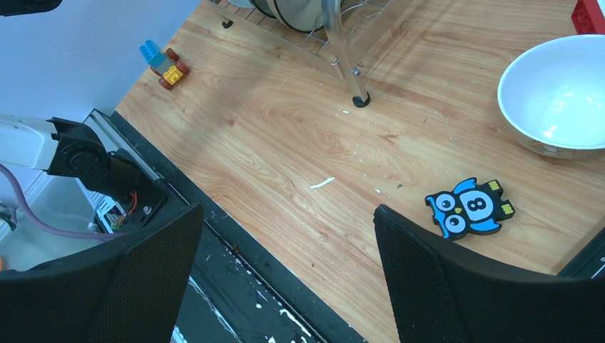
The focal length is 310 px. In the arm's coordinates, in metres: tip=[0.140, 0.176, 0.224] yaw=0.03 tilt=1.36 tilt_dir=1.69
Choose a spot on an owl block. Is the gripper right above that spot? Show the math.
Owl block: pixel (469, 209)
Where the gripper would land: (378, 273)
Offset right in the image: about 0.098 m
Offset up in the image: about 0.050 m
Image right, in the arm's axes = (cos(yaw), sin(yaw)) = (cos(0.03), sin(0.03)) = (1.000, 0.030)
Image up, in the arm's axes = (-sin(yaw), cos(yaw)) = (-0.030, 1.000)
Move = offset right * image right + offset up * image up = 0.098 * (1.000, 0.030) + 0.050 * (-0.030, 1.000) = (0.097, 0.053) m
Goal = tip + move = (0.140, 0.176) + (0.097, 0.053) = (0.237, 0.229) m
Distance to move = sqrt(0.097^2 + 0.053^2) = 0.111 m
Lined up (within 0.02 m)? 0.111 >= 0.02, so no
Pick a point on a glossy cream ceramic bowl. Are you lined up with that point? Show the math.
Glossy cream ceramic bowl: pixel (551, 87)
Where the gripper would land: (378, 273)
Offset right in the image: about 0.195 m
Offset up in the image: about 0.158 m
Image right, in the arm's axes = (cos(yaw), sin(yaw)) = (cos(0.03), sin(0.03)) = (1.000, 0.030)
Image up, in the arm's axes = (-sin(yaw), cos(yaw)) = (-0.030, 1.000)
Move = offset right * image right + offset up * image up = 0.195 * (1.000, 0.030) + 0.158 * (-0.030, 1.000) = (0.190, 0.164) m
Goal = tip + move = (0.140, 0.176) + (0.190, 0.164) = (0.330, 0.340) m
Distance to move = sqrt(0.190^2 + 0.164^2) = 0.251 m
Lined up (within 0.02 m)? 0.251 >= 0.02, so no
